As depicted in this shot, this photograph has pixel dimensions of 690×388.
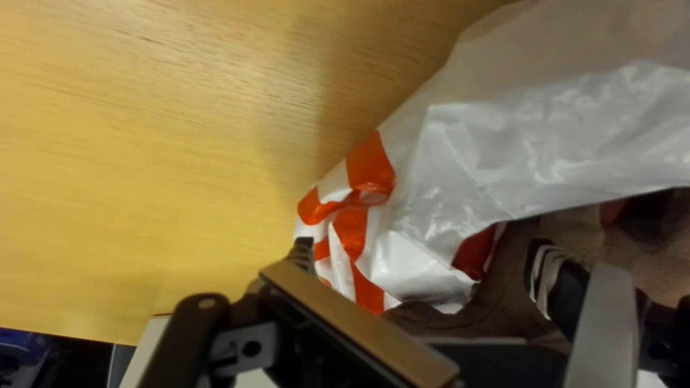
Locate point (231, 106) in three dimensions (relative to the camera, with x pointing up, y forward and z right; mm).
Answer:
(57, 254, -74)

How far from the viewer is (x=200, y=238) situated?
0.388 metres

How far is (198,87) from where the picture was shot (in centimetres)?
24.3

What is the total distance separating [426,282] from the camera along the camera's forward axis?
0.187 m

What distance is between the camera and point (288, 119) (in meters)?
0.260

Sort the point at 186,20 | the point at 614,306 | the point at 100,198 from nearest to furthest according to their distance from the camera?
the point at 614,306, the point at 186,20, the point at 100,198

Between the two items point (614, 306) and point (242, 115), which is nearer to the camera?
point (614, 306)

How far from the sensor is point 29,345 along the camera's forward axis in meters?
3.514

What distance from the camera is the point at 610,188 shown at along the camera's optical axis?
13.5cm

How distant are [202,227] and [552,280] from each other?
310 mm

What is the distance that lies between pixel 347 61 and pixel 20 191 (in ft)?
1.039

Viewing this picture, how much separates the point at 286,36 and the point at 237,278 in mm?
313

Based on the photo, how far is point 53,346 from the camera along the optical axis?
146.36 inches

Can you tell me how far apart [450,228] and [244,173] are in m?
0.188

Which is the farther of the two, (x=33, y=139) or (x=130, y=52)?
(x=33, y=139)

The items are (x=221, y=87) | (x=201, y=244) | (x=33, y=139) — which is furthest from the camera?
(x=201, y=244)

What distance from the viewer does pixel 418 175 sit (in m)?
0.159

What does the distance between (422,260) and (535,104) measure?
0.082m

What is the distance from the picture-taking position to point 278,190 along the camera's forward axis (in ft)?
1.053

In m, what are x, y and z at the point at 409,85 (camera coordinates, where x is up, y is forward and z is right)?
(0.065, 0.232, 0.037)

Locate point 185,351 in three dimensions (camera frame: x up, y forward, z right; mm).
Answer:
(-33, 83, -34)

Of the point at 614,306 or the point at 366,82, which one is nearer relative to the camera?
the point at 614,306

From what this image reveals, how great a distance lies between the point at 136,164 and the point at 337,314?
27.3 cm
